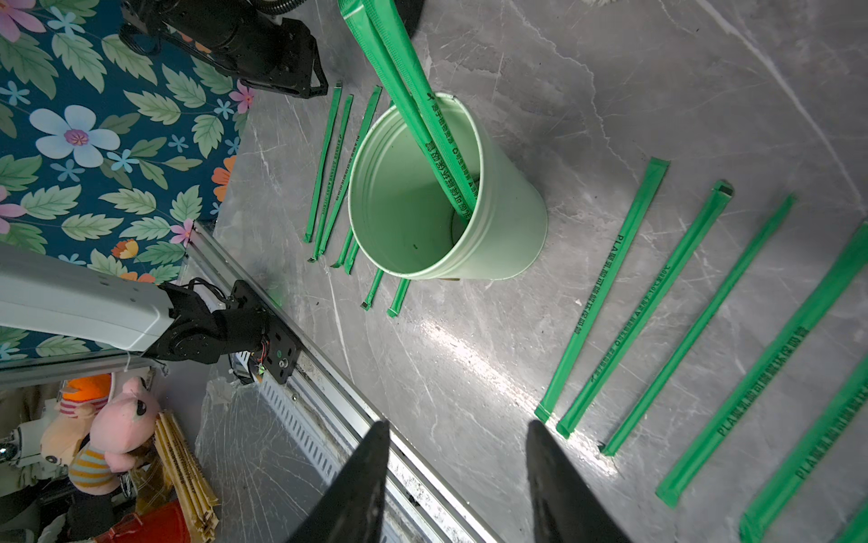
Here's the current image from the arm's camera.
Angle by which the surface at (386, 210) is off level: 87°
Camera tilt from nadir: 31°
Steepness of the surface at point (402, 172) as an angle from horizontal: 86°
